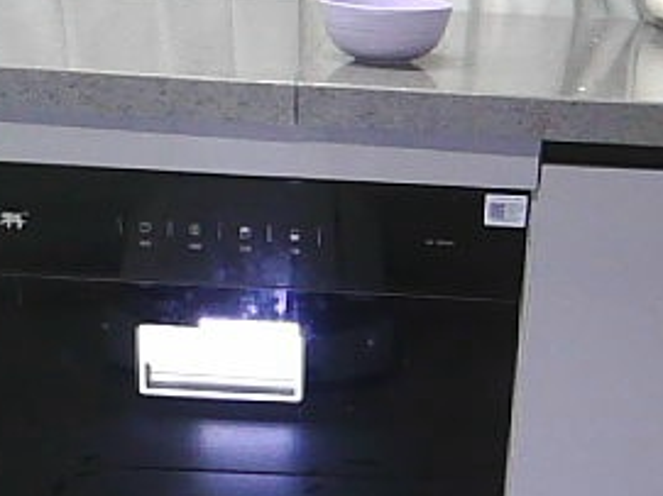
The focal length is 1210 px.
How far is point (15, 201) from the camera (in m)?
1.13
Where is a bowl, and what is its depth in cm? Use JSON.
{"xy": [375, 25], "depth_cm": 119.6}
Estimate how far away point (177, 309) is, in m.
1.18
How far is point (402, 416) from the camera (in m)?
1.23
